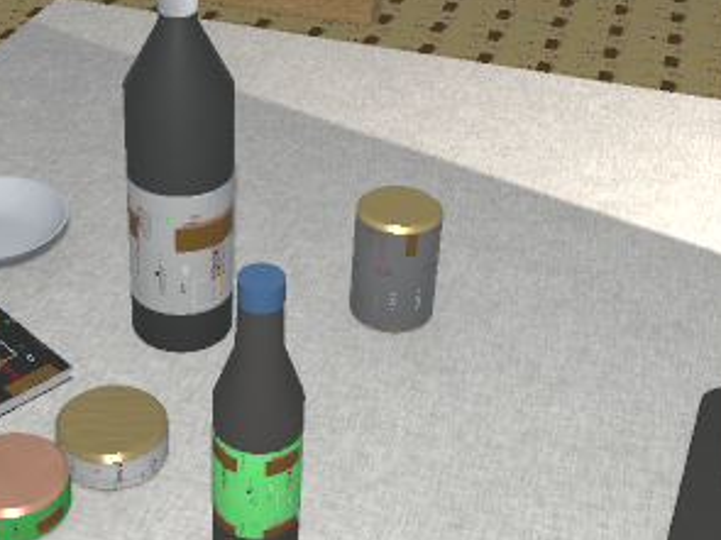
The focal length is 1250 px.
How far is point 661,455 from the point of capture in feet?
3.286

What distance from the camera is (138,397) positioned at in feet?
3.144

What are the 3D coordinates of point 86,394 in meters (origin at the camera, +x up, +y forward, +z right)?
(-0.096, 0.956, -0.211)

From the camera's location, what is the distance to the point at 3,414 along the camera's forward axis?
981 millimetres

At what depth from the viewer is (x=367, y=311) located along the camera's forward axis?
1.094 metres

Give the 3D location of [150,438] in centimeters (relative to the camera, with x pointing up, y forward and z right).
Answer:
(-12.3, 92.2, -15.6)

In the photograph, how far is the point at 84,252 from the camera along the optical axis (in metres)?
1.172

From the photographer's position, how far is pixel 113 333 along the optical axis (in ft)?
3.529

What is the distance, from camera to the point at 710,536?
3.026ft

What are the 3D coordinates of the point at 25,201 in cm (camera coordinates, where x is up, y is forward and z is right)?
(6.7, 121.4, -33.2)

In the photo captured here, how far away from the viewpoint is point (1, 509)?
33.62 inches

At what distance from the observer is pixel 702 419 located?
3.363ft
